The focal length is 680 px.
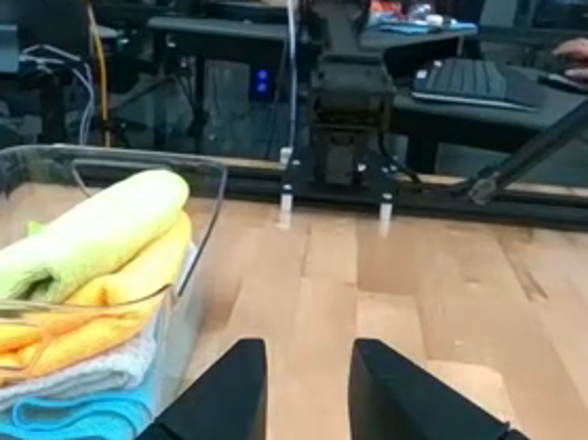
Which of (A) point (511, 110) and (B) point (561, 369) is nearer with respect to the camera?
(B) point (561, 369)

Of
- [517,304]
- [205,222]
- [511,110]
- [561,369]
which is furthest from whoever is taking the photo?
[511,110]

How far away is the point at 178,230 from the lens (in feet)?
1.359

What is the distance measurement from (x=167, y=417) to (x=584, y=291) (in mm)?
611

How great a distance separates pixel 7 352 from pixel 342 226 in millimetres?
440

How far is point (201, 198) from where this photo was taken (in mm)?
772

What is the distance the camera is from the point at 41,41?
2465mm

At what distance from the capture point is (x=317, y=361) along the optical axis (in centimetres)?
46.4

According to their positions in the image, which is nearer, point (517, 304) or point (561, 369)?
point (561, 369)

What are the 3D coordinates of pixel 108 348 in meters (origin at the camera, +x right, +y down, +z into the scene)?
(-0.093, 0.064, 0.332)

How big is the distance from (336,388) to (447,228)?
0.356m

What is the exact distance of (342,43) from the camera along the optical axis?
0.776 metres

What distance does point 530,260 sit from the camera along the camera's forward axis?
0.681 metres

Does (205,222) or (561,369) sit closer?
(561,369)

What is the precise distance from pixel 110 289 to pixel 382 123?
464mm

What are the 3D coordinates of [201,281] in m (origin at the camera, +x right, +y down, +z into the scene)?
(-0.079, 0.052, 0.570)

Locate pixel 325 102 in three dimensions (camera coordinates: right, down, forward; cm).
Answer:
(3.2, -12.2, 72.3)

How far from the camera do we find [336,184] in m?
0.782

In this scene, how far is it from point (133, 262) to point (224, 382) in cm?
30.3

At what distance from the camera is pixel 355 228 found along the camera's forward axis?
72.5 cm

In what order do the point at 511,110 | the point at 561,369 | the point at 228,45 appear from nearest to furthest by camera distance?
the point at 561,369, the point at 511,110, the point at 228,45

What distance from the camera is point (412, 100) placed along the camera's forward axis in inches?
45.38
